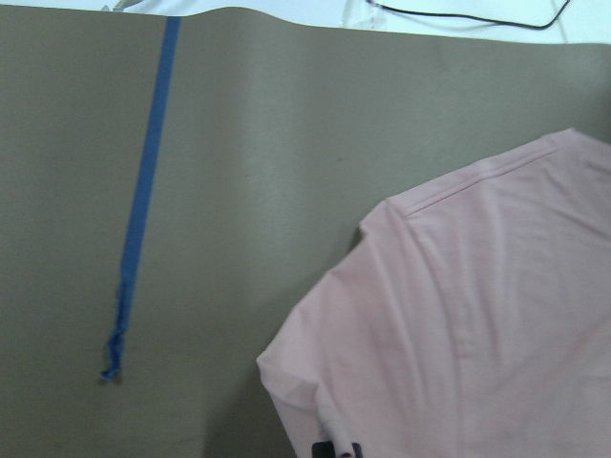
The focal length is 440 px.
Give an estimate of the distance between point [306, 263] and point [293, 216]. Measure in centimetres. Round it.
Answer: About 3 centimetres
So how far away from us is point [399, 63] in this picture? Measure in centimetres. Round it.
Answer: About 33 centimetres
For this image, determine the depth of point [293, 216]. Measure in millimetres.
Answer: About 271 millimetres
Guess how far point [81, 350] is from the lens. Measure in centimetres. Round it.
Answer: About 23 centimetres
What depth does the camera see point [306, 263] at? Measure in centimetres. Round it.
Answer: About 26 centimetres
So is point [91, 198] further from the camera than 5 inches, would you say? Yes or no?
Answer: Yes
